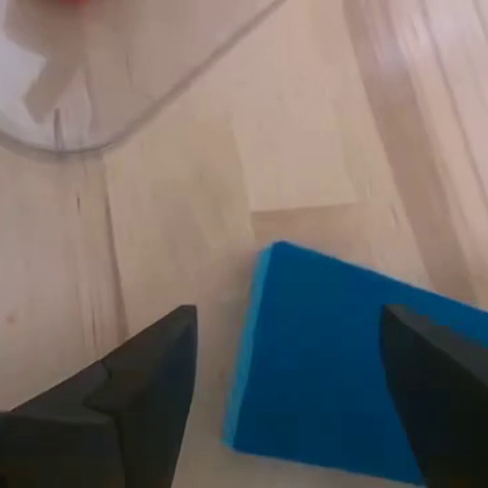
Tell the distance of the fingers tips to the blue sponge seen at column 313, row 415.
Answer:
approximately 3.9 cm
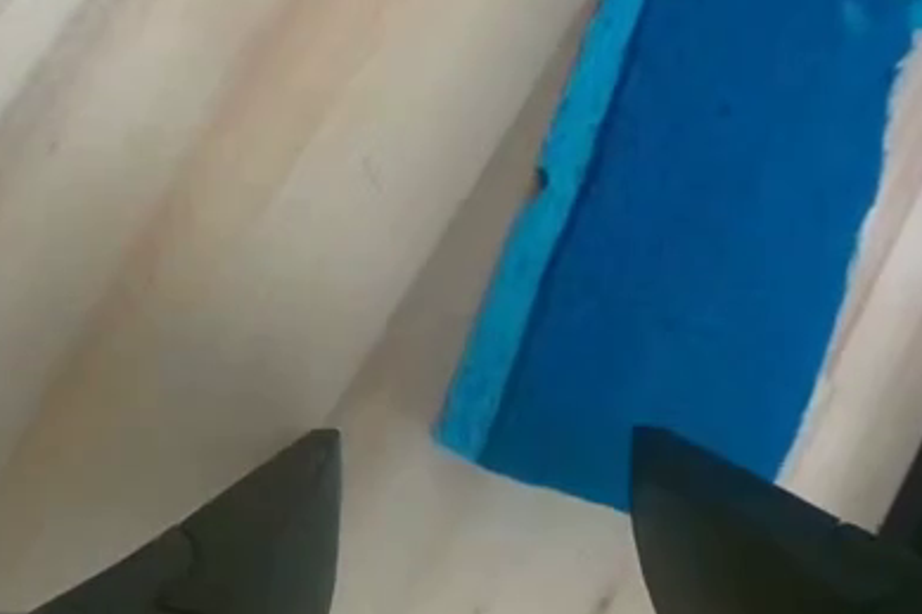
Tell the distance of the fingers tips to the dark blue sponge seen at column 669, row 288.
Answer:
approximately 3.9 cm
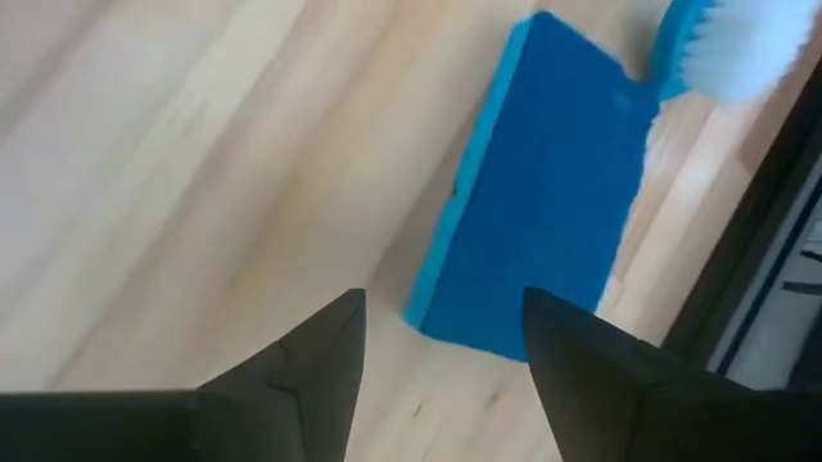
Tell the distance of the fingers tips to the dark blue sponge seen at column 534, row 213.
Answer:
approximately 4.5 cm
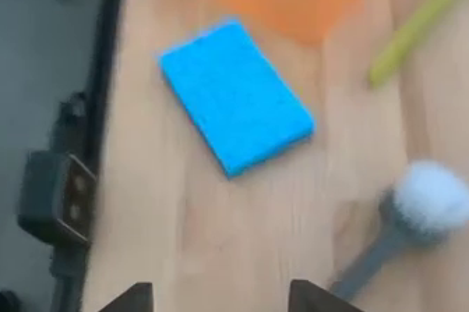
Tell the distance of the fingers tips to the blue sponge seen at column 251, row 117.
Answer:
approximately 19.9 cm
